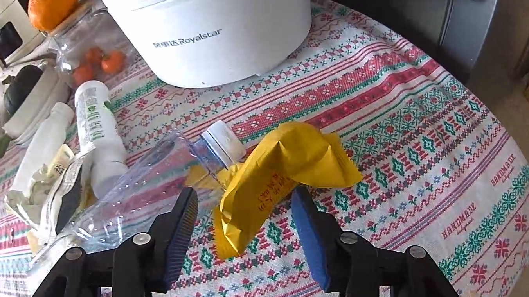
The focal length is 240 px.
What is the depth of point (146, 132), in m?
0.245
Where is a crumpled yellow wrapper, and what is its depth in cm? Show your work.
Position in the image: (283, 168)
Edges: (213, 218), (339, 141)
Apparent span = √((339 - 213)² + (218 - 141)²) = 148 px
Real span ≈ 8.2 cm
Distance from the camera = focal length × real span / apparent span = 240 × 8.2 / 148 = 13.3 cm
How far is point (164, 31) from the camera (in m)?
0.179
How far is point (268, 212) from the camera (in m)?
0.131
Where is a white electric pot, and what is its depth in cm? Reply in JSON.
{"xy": [204, 12], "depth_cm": 16.5}
